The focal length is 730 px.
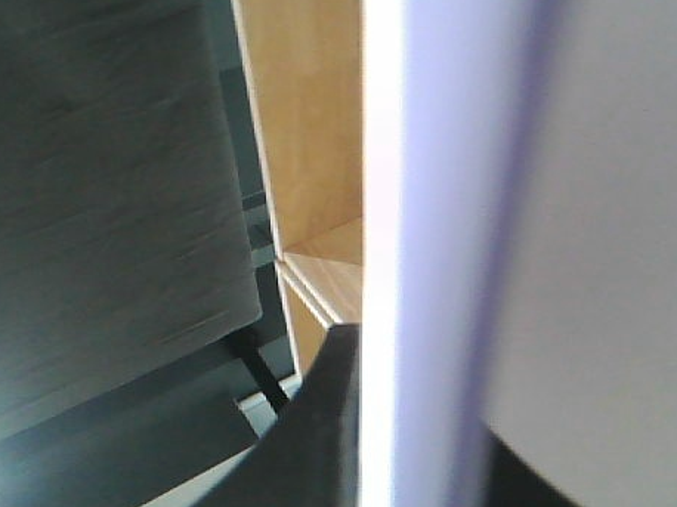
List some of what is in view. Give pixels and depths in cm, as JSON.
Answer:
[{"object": "paper", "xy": [433, 157], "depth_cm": 6.4}]

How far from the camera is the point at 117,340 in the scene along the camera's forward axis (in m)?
1.634

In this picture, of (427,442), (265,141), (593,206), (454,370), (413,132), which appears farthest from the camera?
(265,141)

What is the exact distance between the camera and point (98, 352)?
162.8cm

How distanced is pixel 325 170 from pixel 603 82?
492 mm

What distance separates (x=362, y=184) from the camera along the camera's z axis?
2.348 ft

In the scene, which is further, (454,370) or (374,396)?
(454,370)

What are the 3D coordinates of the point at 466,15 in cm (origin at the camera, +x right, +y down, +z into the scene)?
(1.2, -2.2, 6.6)

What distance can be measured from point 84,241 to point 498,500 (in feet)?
4.943

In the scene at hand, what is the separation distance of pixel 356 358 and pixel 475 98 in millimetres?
46

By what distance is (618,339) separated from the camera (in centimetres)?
29.2

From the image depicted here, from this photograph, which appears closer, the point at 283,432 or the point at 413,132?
the point at 413,132

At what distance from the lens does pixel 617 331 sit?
29.2cm

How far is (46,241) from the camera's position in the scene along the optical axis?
1451mm

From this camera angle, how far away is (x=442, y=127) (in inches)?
2.53

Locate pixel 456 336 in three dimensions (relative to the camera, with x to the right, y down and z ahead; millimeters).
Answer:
(14, 10, 89)

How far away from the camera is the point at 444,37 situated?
0.065m

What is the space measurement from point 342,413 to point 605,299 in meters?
0.232
